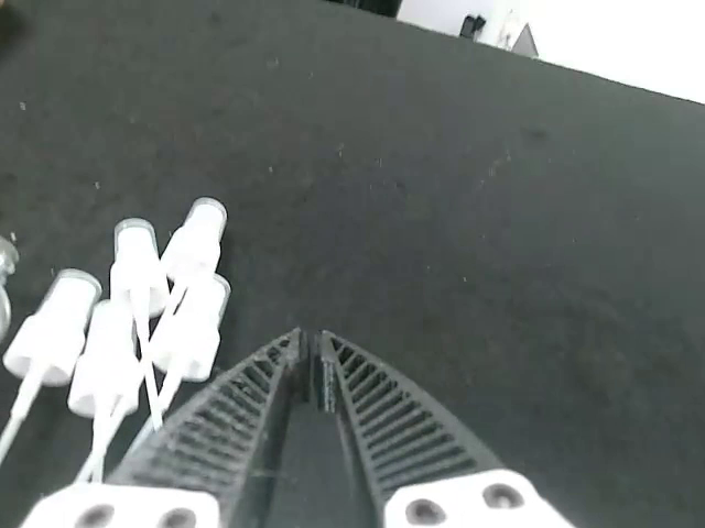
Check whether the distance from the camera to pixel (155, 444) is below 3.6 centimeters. No
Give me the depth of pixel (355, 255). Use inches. 10.4 inches
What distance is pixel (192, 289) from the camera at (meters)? 0.222 meters
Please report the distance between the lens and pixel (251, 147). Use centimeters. 28.9 centimeters
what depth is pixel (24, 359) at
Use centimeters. 18.1 centimeters
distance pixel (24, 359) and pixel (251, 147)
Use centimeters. 16.0 centimeters
